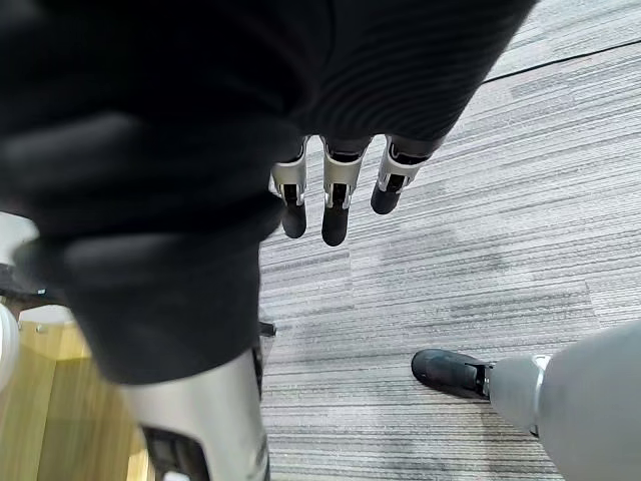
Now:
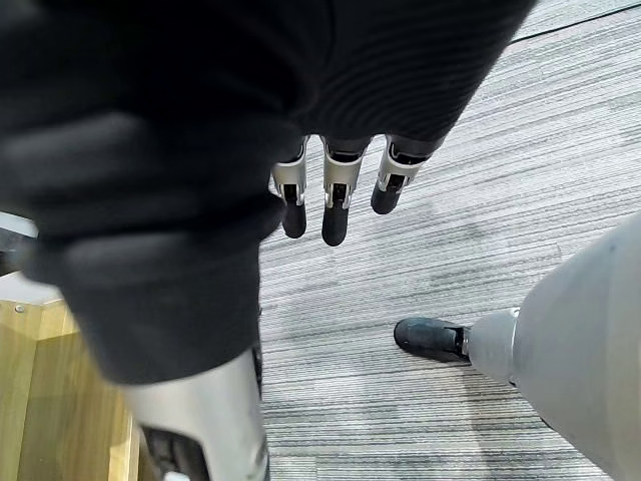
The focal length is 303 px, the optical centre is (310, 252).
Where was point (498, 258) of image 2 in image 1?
[522, 291]
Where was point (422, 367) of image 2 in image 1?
[439, 401]
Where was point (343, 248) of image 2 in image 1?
[360, 270]
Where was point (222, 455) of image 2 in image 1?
on the gripper
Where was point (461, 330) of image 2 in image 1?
[482, 367]
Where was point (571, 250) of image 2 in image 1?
[600, 287]
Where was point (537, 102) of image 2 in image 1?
[567, 130]
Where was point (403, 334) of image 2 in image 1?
[421, 366]
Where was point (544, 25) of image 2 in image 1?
[577, 48]
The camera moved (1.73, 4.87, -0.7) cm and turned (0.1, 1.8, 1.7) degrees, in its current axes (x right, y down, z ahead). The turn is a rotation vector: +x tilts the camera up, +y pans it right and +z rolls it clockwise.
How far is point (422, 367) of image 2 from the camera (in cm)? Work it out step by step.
In image 1: (439, 401)
Lens distortion: small
Corrected for the turn = (439, 401) rotated by (-0.1, -1.8, -1.7) degrees = (432, 396)
Shift in y = 396 - 367 = 29 px
Pixels from centre = 396 - 252 = 144 px
Depth = (focal length · move down - pixels from centre · move ahead) / shift = (303 · 4.87 - 144 · (-0.7)) / 29 = (1475.61 - (-100.8)) / 29 = 1576.41 / 29 = 54.4 cm
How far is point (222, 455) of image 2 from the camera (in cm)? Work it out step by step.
In image 1: it moves with the camera, so can't triangulate
Depth by eye ≈ 6.4 cm
